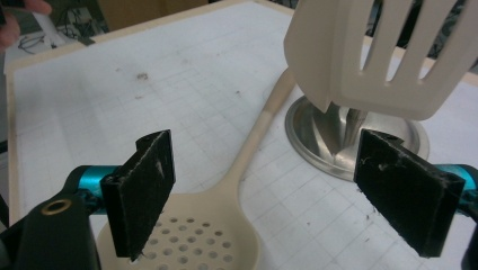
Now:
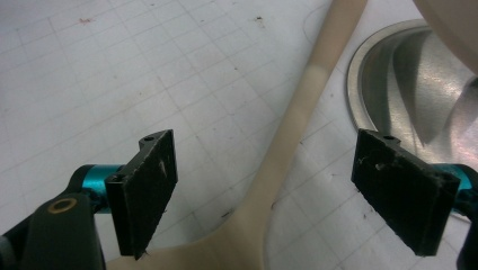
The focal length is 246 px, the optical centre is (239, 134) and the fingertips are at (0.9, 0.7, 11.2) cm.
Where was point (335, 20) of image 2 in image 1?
[276, 90]
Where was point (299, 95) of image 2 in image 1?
[256, 125]
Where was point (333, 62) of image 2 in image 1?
[275, 109]
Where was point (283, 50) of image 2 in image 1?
[251, 106]
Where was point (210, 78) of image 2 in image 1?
[210, 122]
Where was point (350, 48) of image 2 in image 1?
[288, 104]
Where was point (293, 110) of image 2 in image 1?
[252, 133]
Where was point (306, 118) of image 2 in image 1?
[259, 137]
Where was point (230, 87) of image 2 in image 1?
[221, 126]
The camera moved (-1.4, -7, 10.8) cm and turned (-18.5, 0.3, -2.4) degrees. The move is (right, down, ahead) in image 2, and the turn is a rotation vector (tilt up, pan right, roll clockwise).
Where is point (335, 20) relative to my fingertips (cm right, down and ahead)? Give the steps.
Match in image 1: (276, 90)
Lens distortion: small
With the camera's turn undone = (276, 90) rotated by (18.5, -0.3, 2.4) degrees = (283, 2)
Shift in x = 283 − 335 = -52 px
Pixels from centre = 283 − 239 = 44 px
Depth = (focal length × move right − pixels from centre × move ahead) / shift = (246 × (-1.4) − 44 × 10.8) / (-52) = (-344.4 − 475.2) / (-52) = -819.6 / (-52) = 15.8 cm
Right of the camera = (x − centre x) × depth / focal length = (335 − 239) × 15.8 / 246 = 6.2 cm
Down from the camera = (y − centre y) × depth / focal length = (20 − 134) × 15.8 / 246 = -7.3 cm
From the fingertips = (right, down, depth) − fingertips = (6.2, -7.3, 15.8) − (0.9, 0.7, 11.2) = (5.3, -8.0, 4.6) cm
Would the fingertips close on that exact spot? no
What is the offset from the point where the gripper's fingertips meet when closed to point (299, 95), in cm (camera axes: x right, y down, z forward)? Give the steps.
Match in image 1: (256, 125)
Lens distortion: small
With the camera's turn undone = (256, 125) rotated by (18.5, -0.3, 2.4) degrees = (258, 42)
Shift in y = 42 − 95 = -53 px
Pixels from centre = 42 − 134 = -92 px
Depth = (focal length × move down − pixels from centre × move ahead) / shift = (246 × (-7) − (-92) × 10.8) / (-53) = (-1722 − (-993.6)) / (-53) = -728.4 / (-53) = 13.7 cm
Right of the camera = (x − centre x) × depth / focal length = (299 − 239) × 13.7 / 246 = 3.3 cm
Down from the camera = (y − centre y) × depth / focal length = (95 − 134) × 13.7 / 246 = -2.2 cm
From the fingertips = (right, down, depth) − fingertips = (3.3, -2.2, 13.7) − (0.9, 0.7, 11.2) = (2.4, -2.9, 2.5) cm
Would the fingertips close on that exact spot? no
